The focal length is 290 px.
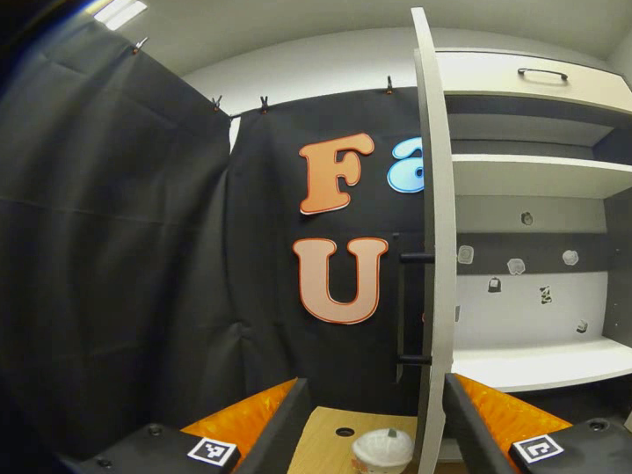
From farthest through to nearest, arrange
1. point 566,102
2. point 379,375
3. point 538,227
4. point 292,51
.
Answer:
point 292,51 > point 379,375 > point 538,227 > point 566,102

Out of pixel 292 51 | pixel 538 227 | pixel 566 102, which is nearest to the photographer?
pixel 566 102

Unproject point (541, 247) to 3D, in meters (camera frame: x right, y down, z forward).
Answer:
(0.581, 0.023, 0.562)

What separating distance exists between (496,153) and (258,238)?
0.902 metres

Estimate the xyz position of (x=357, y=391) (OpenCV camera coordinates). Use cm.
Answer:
(12.3, 63.6, 87.1)

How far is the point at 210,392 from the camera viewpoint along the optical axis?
0.868m

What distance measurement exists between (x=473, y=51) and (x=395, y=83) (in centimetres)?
66.1

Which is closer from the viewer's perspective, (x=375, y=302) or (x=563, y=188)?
(x=563, y=188)

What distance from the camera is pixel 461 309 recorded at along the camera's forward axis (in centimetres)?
64.3

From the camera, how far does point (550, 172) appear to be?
40.8 centimetres

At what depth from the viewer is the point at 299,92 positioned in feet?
4.077

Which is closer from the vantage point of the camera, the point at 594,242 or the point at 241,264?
the point at 594,242

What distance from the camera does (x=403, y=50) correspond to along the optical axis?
1.088 m

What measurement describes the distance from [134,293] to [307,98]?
3.698ft

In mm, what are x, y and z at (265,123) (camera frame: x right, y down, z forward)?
(-258, -592, 1201)

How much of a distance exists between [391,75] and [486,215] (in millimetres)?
920

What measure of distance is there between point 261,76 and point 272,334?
1.503m

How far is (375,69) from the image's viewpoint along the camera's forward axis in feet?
3.671

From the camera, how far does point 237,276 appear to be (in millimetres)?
1094

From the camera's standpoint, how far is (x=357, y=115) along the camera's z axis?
1.040 metres

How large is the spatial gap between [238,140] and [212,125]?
0.162 m

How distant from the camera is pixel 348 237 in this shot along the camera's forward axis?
95.9cm
